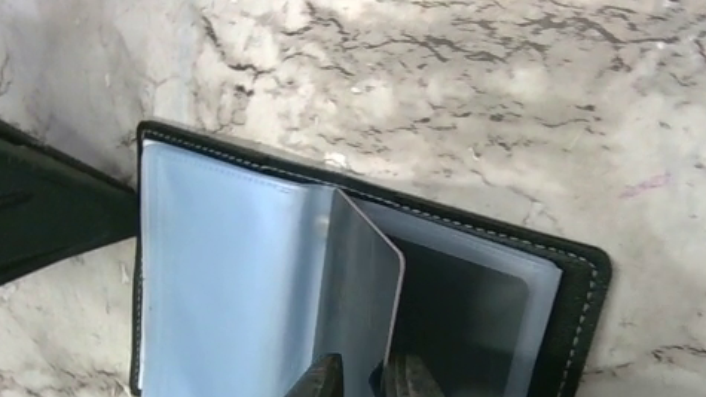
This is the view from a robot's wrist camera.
TCP lateral offset to the card holder near column 289, row 252 ... 0.023 metres to the left.
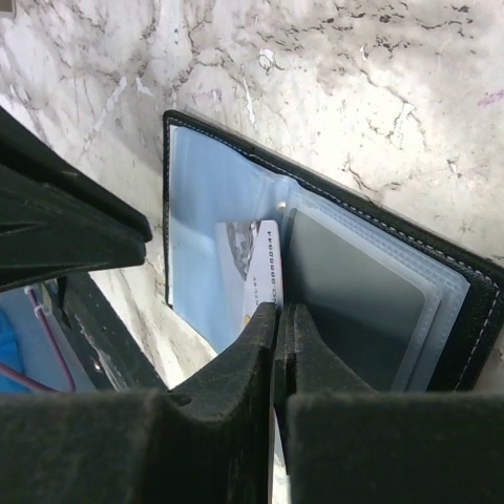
TCP lateral offset to the card holder near column 231, row 183 ... 0.021 metres to the left.
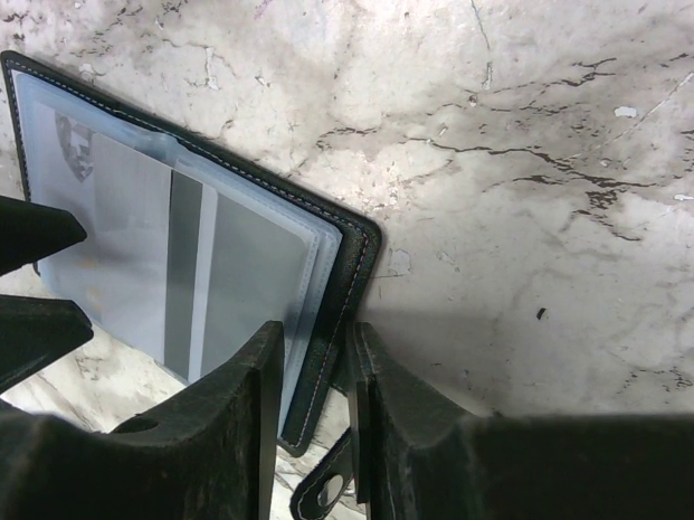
TCP lateral offset to the card holder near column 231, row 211 ... 0.027 metres to the left.
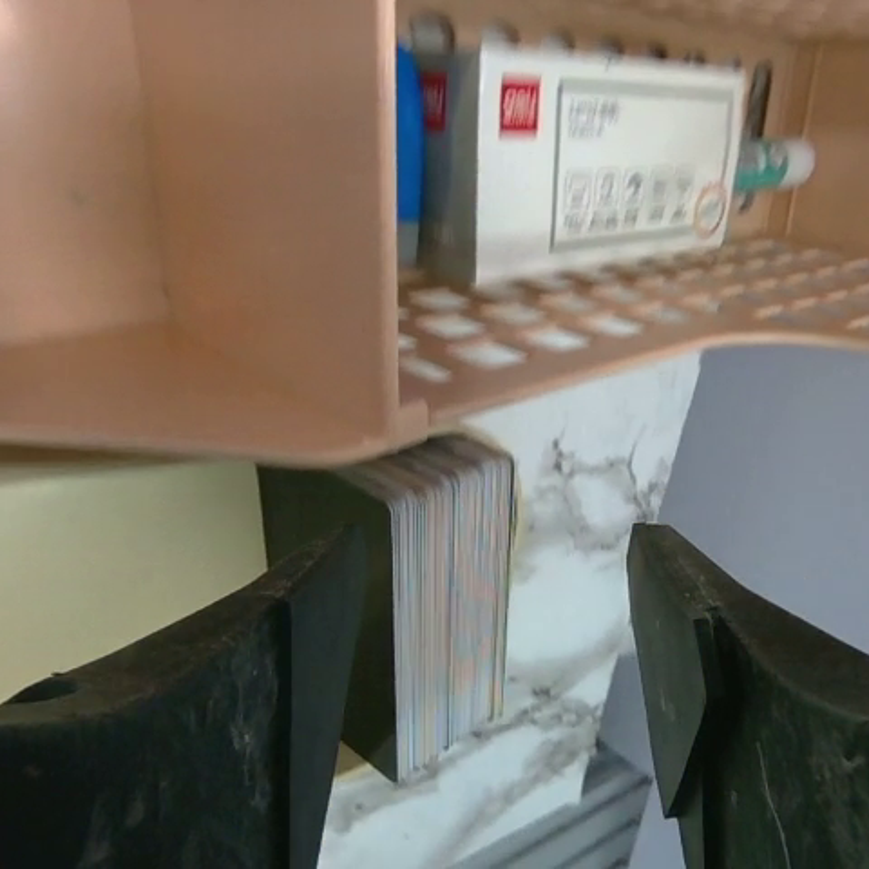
TCP lateral offset to the rack near column 95, row 172 ... 0.083 metres to the left.
